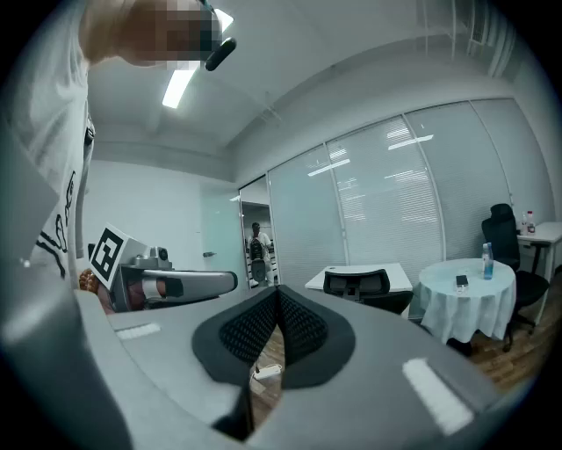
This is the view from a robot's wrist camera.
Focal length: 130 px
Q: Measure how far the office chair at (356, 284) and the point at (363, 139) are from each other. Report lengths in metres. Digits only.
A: 1.85
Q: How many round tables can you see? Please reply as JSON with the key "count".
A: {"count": 1}
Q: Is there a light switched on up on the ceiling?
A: Yes, there is.
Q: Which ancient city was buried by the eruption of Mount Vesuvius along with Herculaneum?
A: Pompeii
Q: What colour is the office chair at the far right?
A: Black
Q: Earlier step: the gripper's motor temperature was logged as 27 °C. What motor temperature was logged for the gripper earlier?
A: 27 °C
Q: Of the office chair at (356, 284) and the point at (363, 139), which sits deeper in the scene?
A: point at (363, 139)
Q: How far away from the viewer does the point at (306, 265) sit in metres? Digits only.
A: 2.01
